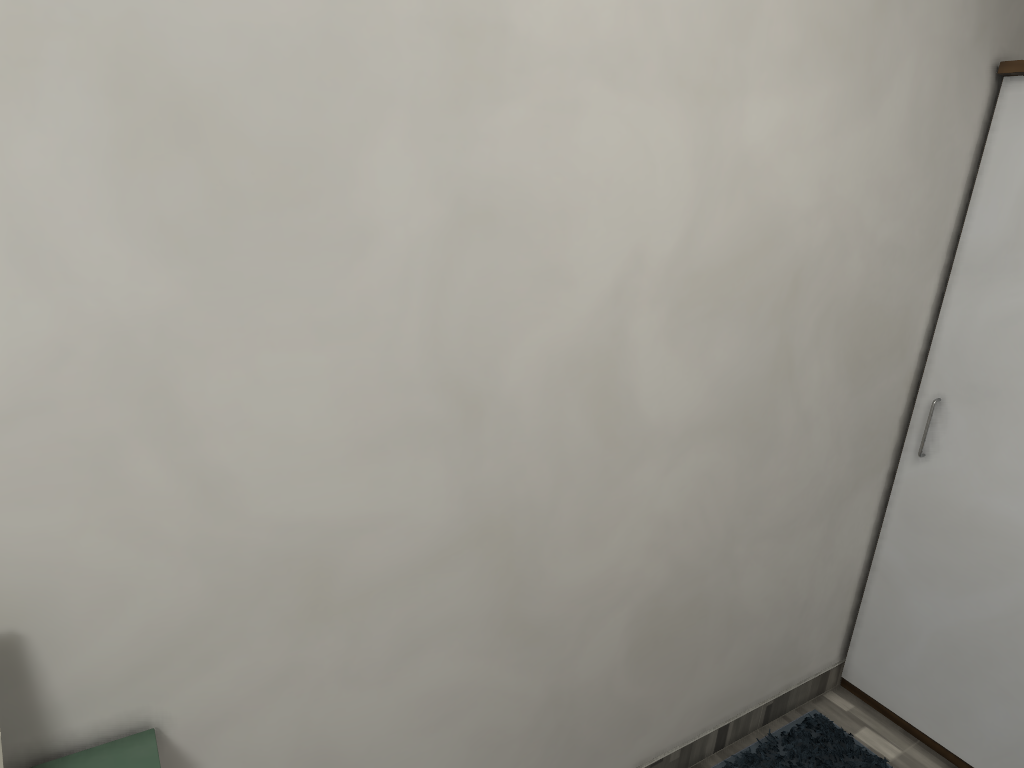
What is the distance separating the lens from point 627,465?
1495mm

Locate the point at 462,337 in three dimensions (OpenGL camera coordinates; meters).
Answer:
(-0.086, 0.080, -1.173)

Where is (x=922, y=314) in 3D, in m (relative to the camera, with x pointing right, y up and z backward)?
(1.207, 0.204, -1.996)

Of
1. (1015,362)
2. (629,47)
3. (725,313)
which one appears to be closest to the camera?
(629,47)

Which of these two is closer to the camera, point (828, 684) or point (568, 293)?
point (568, 293)

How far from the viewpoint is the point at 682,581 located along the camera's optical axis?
173.6 centimetres

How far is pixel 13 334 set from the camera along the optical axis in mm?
828

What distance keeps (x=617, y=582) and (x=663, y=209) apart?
852 mm

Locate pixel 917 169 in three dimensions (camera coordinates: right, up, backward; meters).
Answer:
(1.054, 0.558, -1.765)

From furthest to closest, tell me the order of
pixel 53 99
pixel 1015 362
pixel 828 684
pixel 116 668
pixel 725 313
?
pixel 828 684
pixel 1015 362
pixel 725 313
pixel 116 668
pixel 53 99

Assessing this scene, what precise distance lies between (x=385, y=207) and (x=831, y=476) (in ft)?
5.155

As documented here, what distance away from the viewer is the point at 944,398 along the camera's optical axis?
2.021 metres

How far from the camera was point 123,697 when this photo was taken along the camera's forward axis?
1.035 metres

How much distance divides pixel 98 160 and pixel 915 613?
7.984 feet

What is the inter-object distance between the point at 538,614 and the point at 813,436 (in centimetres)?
93.6

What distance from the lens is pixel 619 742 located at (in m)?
1.795

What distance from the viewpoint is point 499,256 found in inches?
45.87

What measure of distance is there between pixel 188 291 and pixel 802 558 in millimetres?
1837

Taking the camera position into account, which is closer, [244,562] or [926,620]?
[244,562]

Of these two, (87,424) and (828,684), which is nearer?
(87,424)

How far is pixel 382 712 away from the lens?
1.322 m

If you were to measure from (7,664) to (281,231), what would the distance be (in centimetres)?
70.5

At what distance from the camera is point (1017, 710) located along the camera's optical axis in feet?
6.335
